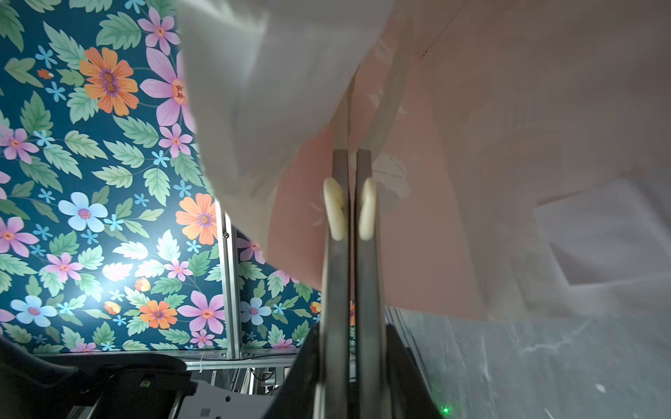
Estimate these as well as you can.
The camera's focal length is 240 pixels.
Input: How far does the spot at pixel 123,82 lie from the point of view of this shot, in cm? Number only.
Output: 46.0
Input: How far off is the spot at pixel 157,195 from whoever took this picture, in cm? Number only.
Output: 52.4
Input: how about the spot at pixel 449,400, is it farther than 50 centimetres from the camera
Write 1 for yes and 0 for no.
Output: 0
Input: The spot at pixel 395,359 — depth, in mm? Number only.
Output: 69
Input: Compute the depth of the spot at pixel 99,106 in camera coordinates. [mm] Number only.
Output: 464
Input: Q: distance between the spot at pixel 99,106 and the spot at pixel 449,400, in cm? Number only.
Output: 77.5
